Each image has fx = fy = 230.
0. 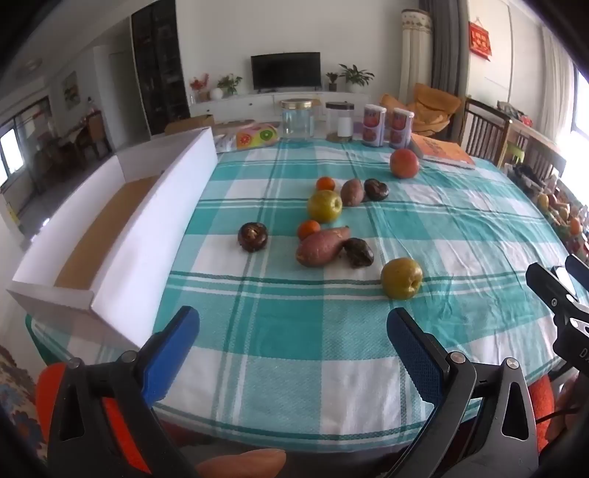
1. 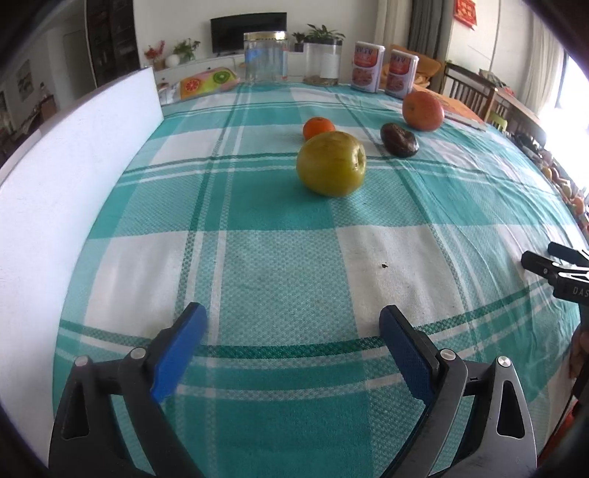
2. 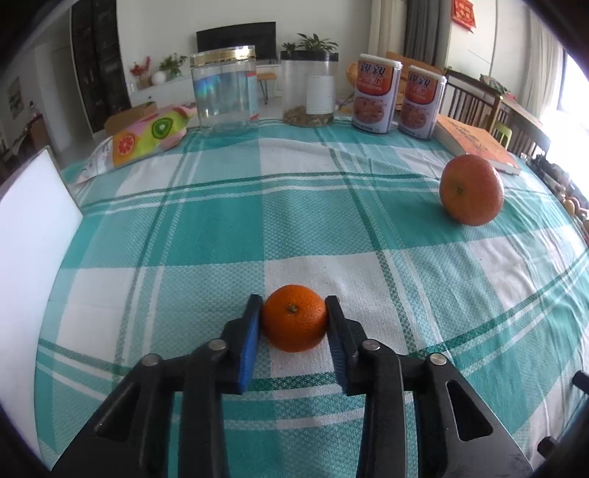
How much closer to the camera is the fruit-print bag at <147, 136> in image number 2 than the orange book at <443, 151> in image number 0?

29.5 centimeters

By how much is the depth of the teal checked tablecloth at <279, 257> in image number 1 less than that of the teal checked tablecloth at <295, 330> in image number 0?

8.6 centimeters

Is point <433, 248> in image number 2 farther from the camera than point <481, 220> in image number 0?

no

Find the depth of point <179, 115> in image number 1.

29.5 centimeters

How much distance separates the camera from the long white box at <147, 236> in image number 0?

22.9 centimeters

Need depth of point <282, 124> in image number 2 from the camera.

30.2 centimeters

